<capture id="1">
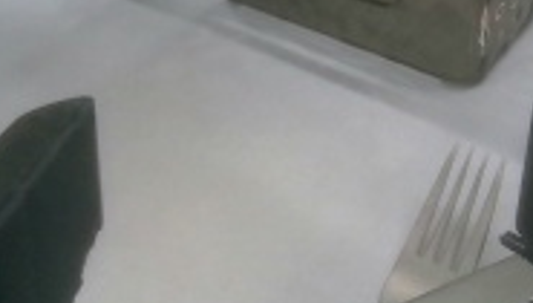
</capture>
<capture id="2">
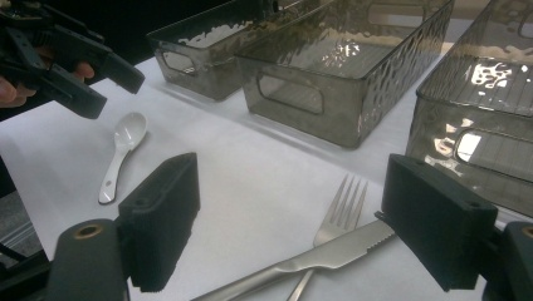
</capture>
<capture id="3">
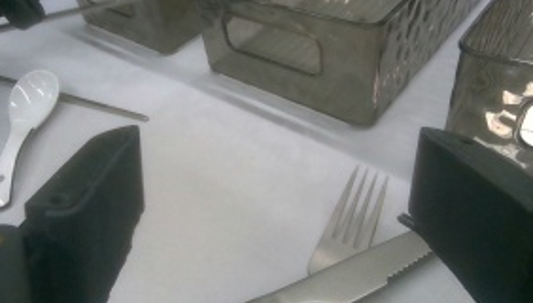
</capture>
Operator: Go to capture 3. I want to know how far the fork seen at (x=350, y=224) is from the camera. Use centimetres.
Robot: around 22.6 cm
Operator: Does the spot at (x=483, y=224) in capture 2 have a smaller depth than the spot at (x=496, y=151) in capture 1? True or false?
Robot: true
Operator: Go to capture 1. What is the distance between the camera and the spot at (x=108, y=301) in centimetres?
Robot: around 22.1 cm
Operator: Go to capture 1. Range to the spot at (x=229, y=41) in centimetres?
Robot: around 31.5 cm
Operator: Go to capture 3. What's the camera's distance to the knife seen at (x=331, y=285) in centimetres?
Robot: around 20.0 cm
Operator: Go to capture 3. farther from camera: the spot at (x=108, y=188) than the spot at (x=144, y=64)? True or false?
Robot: false
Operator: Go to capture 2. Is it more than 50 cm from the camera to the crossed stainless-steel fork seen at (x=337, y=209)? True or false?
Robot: false
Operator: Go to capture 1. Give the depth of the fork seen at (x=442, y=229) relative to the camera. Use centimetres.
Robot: around 22.2 cm
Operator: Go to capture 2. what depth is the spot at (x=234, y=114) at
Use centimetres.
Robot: around 35.1 cm
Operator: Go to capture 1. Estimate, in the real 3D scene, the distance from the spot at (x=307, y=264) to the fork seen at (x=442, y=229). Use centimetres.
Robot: around 4.8 cm
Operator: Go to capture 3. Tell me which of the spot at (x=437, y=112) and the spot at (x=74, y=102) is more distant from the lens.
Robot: the spot at (x=74, y=102)
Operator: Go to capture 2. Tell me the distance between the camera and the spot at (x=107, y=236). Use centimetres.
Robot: around 6.0 cm
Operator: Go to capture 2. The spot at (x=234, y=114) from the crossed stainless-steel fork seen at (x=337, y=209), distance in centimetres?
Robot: around 18.9 cm
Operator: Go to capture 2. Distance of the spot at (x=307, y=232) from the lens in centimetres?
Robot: around 20.9 cm
